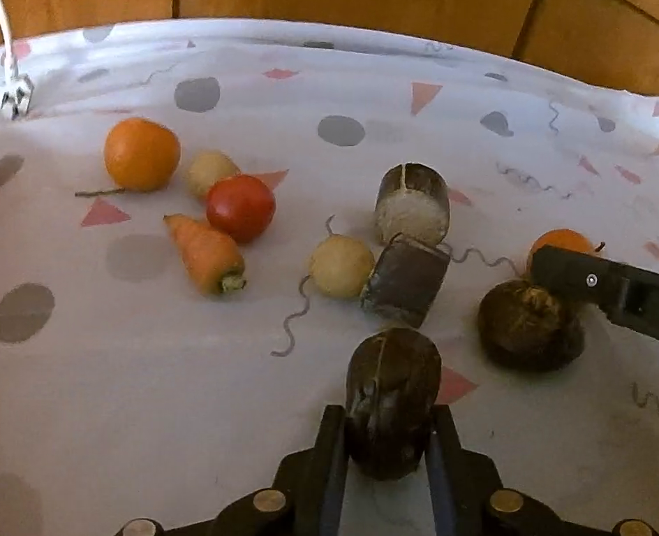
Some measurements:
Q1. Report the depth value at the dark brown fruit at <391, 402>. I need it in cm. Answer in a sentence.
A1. It's 9.7 cm away.

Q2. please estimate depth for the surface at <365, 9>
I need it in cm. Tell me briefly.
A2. Roughly 38.8 cm from the viewpoint.

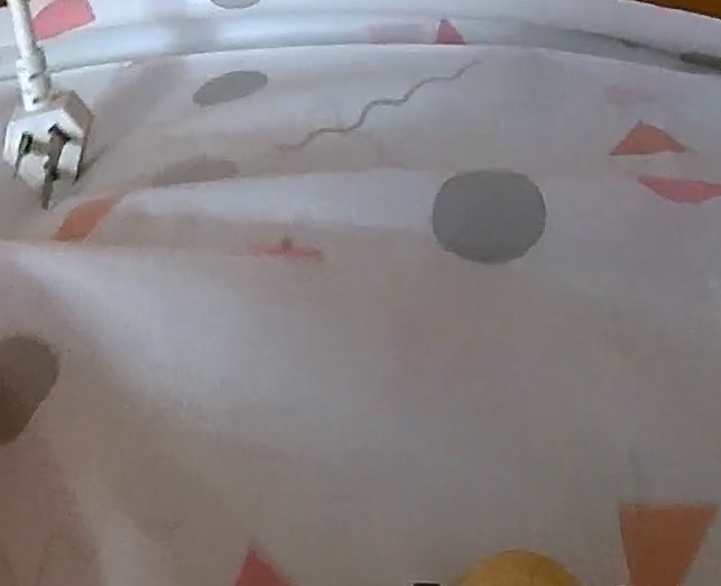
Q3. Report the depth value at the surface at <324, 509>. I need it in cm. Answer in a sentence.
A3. It's 13.7 cm away.

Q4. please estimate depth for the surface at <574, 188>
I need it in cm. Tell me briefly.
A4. Roughly 18.2 cm from the viewpoint.

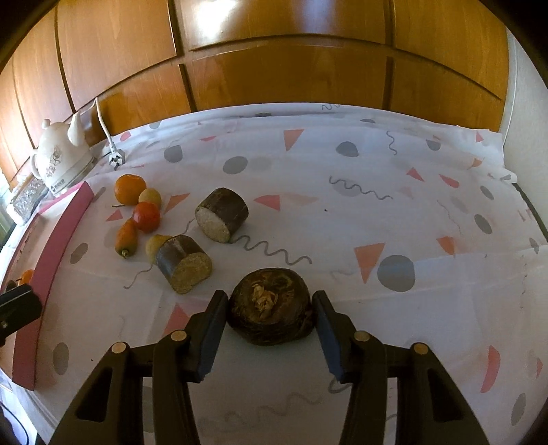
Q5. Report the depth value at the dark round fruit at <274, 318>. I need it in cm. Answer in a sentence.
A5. It's 9.7 cm away.

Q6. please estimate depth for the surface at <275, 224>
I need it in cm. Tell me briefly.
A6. Roughly 17.0 cm from the viewpoint.

